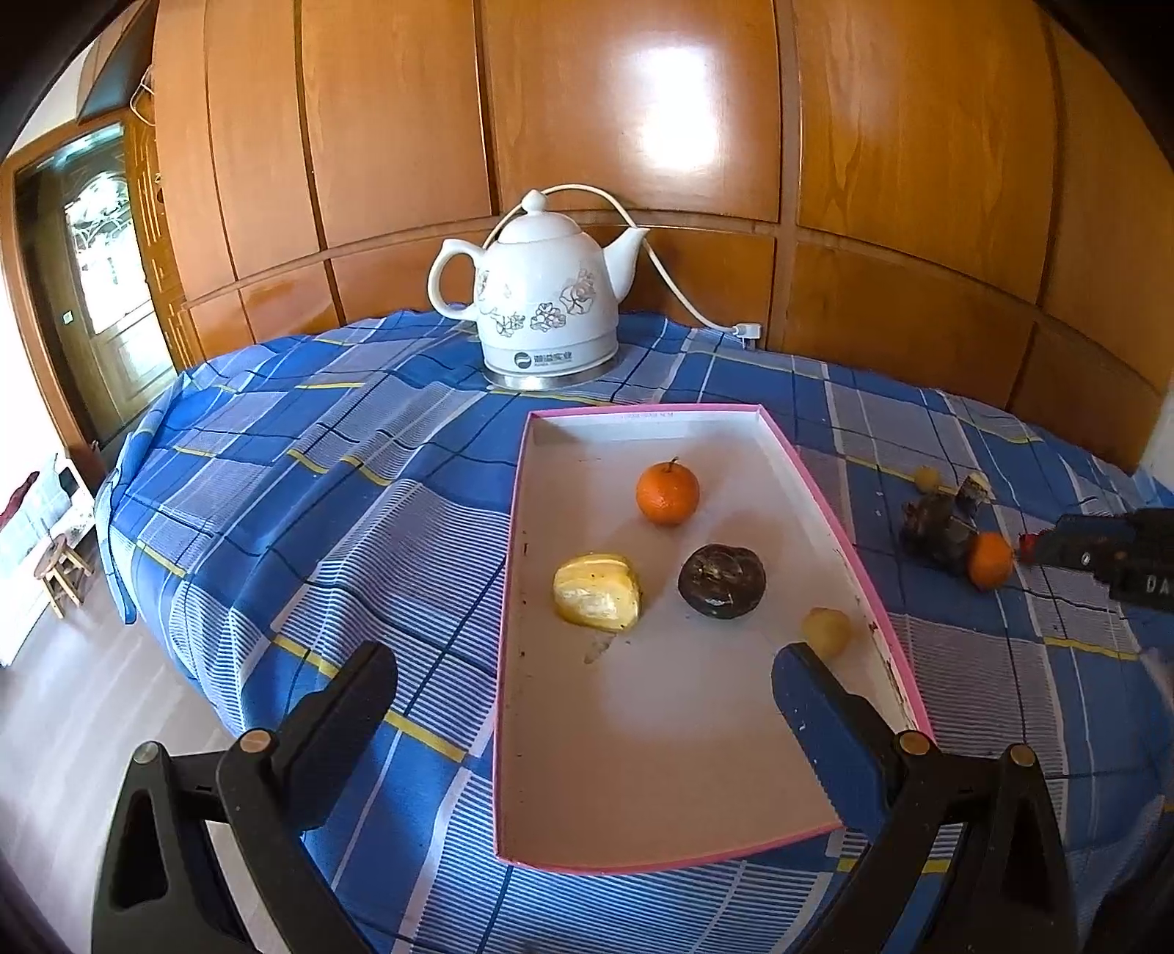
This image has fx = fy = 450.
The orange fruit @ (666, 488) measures 4.0 centimetres across.
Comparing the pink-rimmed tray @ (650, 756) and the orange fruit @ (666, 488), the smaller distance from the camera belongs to the pink-rimmed tray.
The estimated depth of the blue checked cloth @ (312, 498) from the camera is 30.4 centimetres.
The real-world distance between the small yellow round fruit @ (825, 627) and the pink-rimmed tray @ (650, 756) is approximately 10.5 centimetres.
